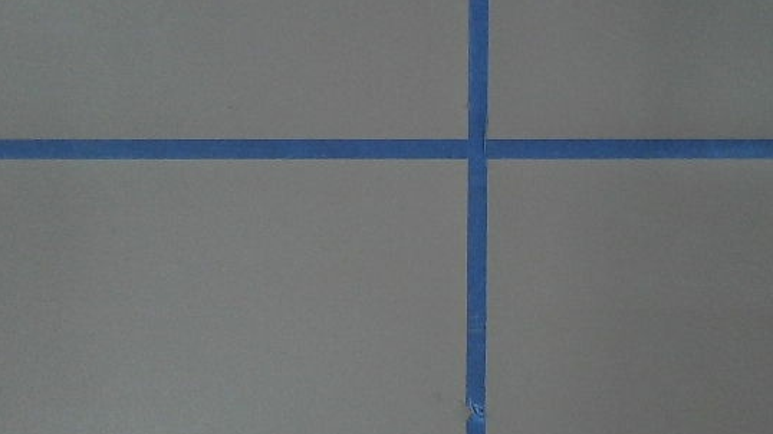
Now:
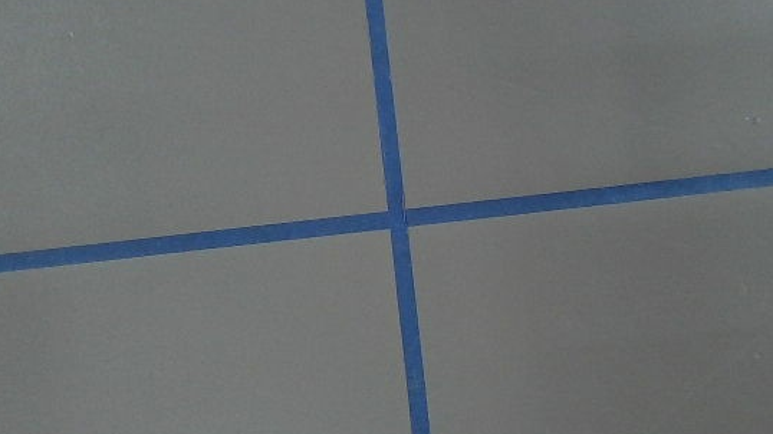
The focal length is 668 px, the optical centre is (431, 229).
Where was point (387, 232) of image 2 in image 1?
[464, 162]
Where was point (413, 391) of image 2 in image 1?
[472, 335]
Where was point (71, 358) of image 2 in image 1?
[110, 260]
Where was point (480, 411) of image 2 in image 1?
[541, 364]
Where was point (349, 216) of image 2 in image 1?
[425, 139]
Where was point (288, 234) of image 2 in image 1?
[355, 152]
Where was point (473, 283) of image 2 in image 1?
[550, 228]
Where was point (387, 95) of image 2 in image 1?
[481, 8]
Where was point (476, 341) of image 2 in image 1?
[546, 290]
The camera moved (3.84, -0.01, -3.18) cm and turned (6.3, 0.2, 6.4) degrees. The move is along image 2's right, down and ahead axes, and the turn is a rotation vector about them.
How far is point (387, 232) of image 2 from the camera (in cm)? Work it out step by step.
Same point in image 1: (464, 162)
Lens distortion: small
With the camera's turn undone = (464, 162) rotated by (-6.3, -0.2, -6.4) degrees = (458, 232)
Parallax in x = 458 - 387 = 71 px
Pixels from centre = 458 - 431 = 27 px
Depth = (focal length * move right - pixels from centre * move ahead) / parallax = (668 * 3.84 - 27 * (-3.18)) / 71 = (2565.12 - (-85.86)) / 71 = 2650.98 / 71 = 37.3 cm
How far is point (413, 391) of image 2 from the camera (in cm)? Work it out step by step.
Same point in image 1: (472, 335)
Lens distortion: small
With the camera's turn undone = (472, 335) rotated by (-6.3, -0.2, -6.4) degrees = (487, 406)
Parallax in x = 487 - 413 = 74 px
Pixels from centre = 487 - 431 = 56 px
Depth = (focal length * move right - pixels from centre * move ahead) / parallax = (668 * 3.84 - 56 * (-3.18)) / 74 = (2565.12 - (-178.08)) / 74 = 2743.2 / 74 = 37.1 cm
